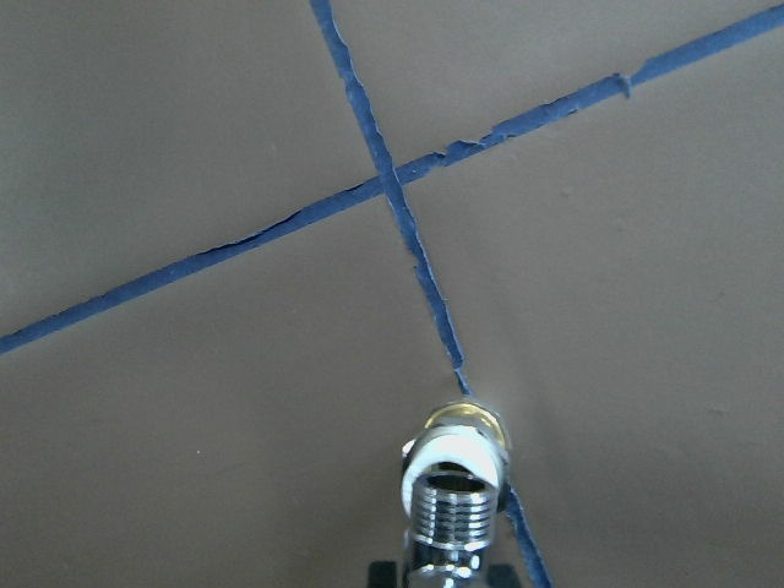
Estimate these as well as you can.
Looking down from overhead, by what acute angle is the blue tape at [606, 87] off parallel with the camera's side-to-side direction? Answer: about 21 deg
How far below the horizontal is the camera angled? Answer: about 79 deg
